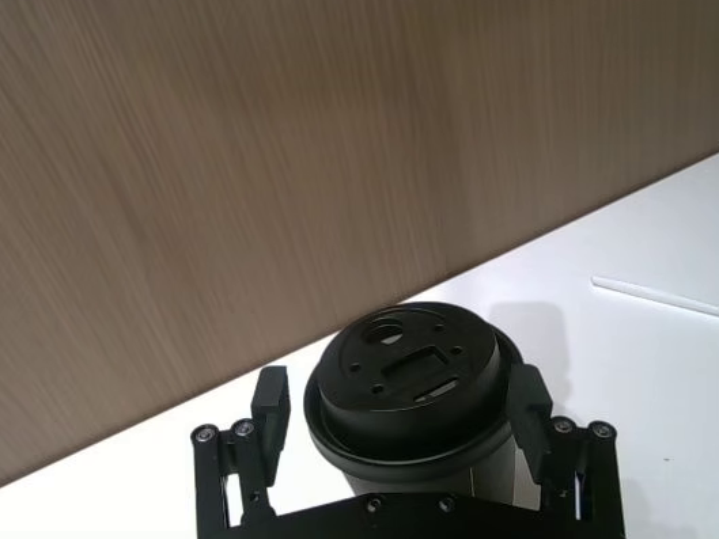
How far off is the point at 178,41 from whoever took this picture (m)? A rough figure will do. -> About 0.31 m from the camera.
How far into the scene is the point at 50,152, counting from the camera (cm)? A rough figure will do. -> It's about 30 cm away.
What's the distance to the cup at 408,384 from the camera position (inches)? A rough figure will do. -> Looks like 8 in.
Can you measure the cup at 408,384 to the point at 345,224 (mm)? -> Straight line: 220 mm.
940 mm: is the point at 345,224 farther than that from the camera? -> No
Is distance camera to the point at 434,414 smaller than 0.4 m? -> Yes
